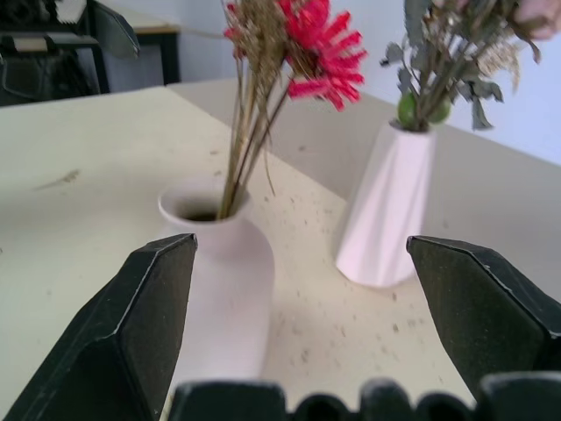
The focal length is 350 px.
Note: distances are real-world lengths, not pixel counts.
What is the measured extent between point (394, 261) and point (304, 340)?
0.347 ft

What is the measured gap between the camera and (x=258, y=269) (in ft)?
0.602

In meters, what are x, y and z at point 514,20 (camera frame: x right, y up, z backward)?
(0.143, 0.114, -0.207)

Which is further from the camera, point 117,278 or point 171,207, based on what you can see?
point 171,207

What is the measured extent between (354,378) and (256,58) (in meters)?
0.224

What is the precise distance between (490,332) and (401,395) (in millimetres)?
33

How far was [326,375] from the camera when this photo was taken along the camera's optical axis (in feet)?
0.821

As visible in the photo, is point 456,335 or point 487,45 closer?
point 456,335

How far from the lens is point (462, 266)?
0.255 ft

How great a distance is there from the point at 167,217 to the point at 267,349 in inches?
5.89

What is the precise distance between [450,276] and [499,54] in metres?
0.221

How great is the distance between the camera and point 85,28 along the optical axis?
8.11 inches

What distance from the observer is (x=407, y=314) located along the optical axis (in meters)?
0.303

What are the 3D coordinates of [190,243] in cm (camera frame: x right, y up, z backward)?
(-2.5, -1.0, -10.0)

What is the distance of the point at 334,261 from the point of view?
350mm

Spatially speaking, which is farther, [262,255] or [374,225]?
[374,225]

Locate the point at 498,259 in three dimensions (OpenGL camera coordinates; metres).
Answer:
(0.047, -0.011, -0.073)

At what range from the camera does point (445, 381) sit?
25.4 cm

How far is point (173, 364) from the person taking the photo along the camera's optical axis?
7.8cm

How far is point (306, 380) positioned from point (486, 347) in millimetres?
200

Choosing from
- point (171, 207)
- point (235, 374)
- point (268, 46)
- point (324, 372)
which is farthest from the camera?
point (324, 372)

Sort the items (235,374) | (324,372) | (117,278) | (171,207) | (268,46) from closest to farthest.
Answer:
1. (117,278)
2. (268,46)
3. (171,207)
4. (235,374)
5. (324,372)

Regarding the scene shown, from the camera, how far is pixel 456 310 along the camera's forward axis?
8.1 cm
